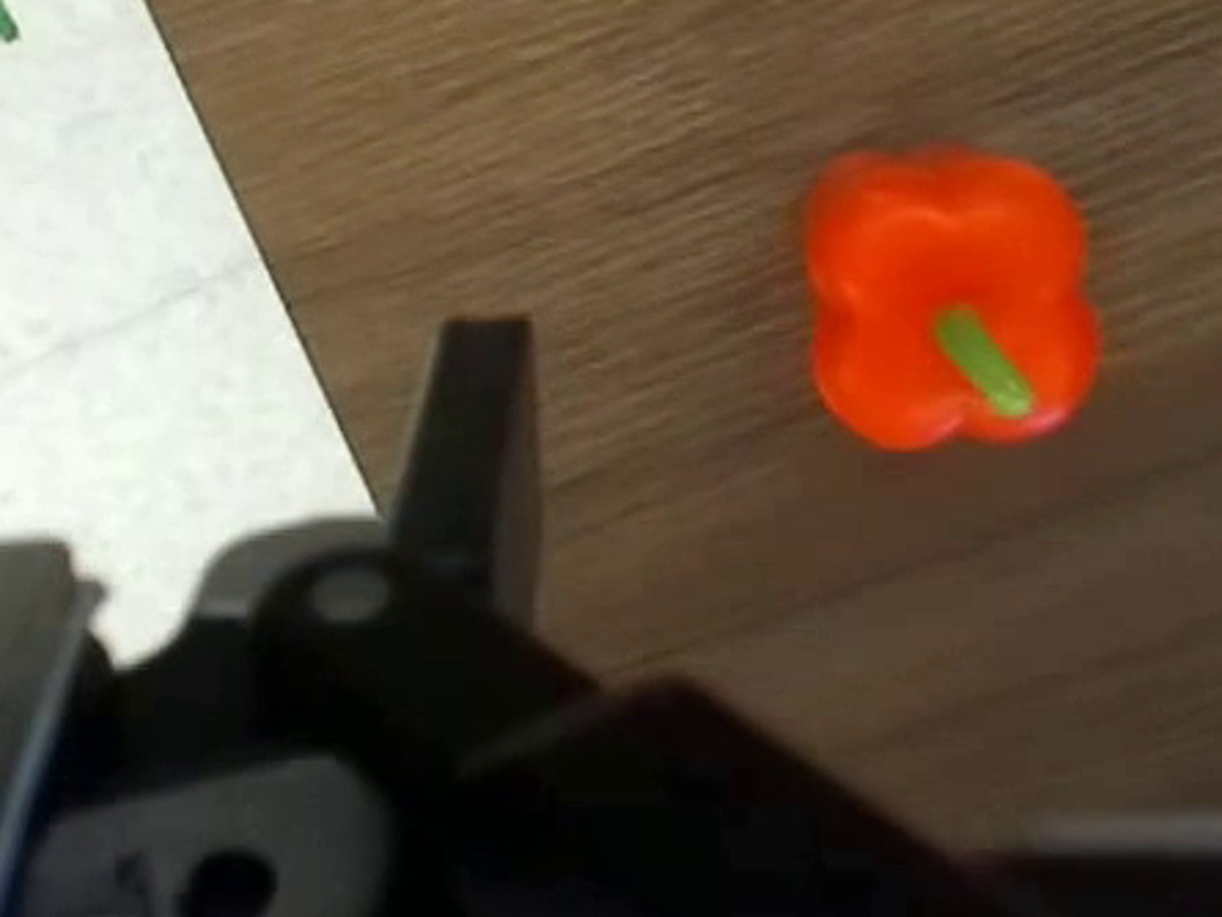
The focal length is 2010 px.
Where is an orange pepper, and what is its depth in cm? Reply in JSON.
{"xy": [943, 231], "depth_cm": 32.9}
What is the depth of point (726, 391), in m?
0.390
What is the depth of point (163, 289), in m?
1.095
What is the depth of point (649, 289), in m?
0.383
